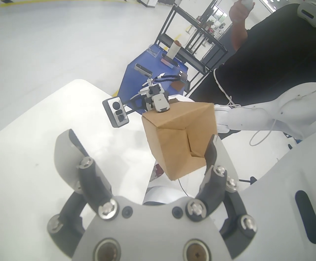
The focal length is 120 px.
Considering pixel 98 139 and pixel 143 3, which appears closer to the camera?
pixel 98 139

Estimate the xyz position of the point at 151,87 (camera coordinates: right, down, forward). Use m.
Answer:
(-0.003, -0.080, 0.224)

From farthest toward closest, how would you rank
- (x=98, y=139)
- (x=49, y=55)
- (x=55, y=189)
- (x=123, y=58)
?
(x=123, y=58)
(x=49, y=55)
(x=98, y=139)
(x=55, y=189)

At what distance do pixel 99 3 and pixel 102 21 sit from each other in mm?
1201

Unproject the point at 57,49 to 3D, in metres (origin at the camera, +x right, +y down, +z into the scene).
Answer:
(-1.347, -1.139, 1.547)

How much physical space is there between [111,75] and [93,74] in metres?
0.259

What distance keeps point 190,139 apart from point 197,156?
2.6 cm

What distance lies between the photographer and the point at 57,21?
1.837 m

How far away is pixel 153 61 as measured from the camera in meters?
0.900

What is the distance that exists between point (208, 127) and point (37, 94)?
5.409 feet

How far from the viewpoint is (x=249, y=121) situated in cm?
38.5

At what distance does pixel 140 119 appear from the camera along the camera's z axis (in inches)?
28.33

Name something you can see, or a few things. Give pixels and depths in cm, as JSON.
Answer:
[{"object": "table", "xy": [37, 138], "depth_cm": 42.2}]

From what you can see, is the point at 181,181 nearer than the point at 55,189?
No

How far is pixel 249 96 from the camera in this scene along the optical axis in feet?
1.828

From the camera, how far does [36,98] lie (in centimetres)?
111.5

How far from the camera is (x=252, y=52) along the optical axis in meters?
0.508

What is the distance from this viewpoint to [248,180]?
2.052 m
